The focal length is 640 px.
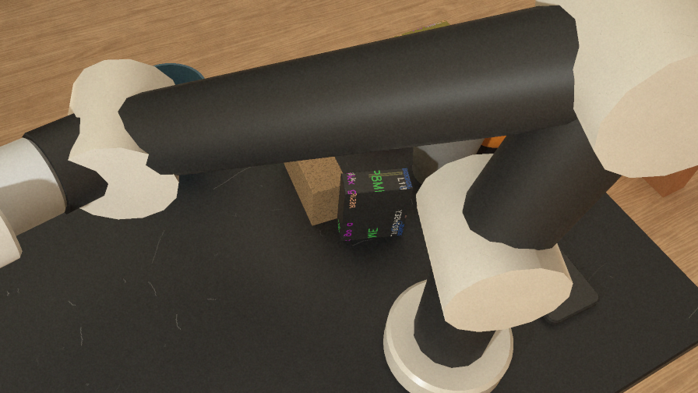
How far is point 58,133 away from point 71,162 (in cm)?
2.7

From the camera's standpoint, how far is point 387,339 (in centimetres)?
61.0

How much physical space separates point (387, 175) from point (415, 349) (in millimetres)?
177

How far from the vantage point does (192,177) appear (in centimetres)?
75.3

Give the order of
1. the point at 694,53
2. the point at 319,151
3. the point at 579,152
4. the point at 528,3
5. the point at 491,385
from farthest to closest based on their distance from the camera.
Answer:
the point at 528,3, the point at 491,385, the point at 319,151, the point at 579,152, the point at 694,53

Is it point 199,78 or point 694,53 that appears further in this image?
point 199,78

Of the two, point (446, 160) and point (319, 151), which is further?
point (446, 160)

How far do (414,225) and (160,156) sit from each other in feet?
1.082

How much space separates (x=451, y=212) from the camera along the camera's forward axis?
0.468 m

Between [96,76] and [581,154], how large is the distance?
39.3cm

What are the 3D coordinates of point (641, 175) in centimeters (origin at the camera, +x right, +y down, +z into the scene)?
(16.3, -1.1, 35.5)

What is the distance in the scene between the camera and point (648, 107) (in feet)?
1.015

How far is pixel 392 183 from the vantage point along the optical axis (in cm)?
65.5

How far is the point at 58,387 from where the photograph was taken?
594 mm

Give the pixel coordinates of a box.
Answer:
[373, 203]

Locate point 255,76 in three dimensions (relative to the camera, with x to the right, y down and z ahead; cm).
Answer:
(-6.6, -8.5, 45.1)

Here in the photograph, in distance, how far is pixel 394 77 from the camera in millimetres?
386

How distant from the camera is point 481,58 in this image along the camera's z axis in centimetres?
36.0
